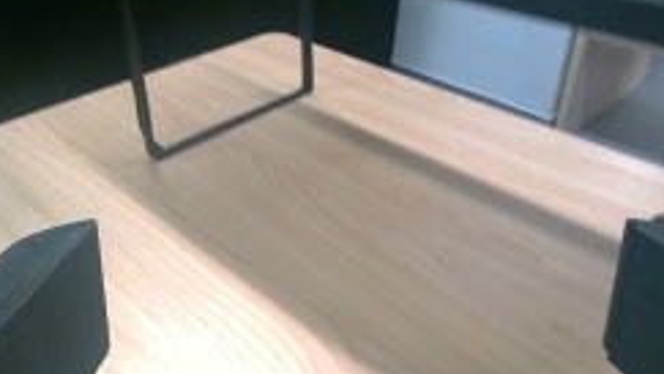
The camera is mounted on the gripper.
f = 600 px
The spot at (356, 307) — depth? 0.445 metres
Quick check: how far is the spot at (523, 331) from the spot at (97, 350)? 0.383 metres
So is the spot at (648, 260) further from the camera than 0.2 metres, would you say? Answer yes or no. no
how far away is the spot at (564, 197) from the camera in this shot 0.568 metres
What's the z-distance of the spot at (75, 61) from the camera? 1.089 metres
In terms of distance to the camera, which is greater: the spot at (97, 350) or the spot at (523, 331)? the spot at (523, 331)
